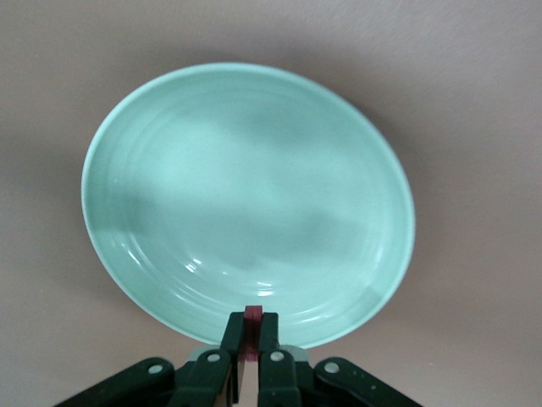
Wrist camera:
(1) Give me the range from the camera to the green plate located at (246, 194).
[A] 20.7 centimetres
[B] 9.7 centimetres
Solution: [A] 20.7 centimetres
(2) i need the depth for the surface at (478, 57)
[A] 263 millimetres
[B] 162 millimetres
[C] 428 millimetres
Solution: [B] 162 millimetres
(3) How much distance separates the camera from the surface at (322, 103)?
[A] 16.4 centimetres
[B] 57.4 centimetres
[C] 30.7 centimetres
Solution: [A] 16.4 centimetres
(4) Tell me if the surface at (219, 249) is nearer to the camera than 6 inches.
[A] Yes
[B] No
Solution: [B] No
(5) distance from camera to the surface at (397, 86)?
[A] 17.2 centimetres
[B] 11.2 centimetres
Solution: [A] 17.2 centimetres
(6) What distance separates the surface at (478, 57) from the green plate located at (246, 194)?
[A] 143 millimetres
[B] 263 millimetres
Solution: [A] 143 millimetres
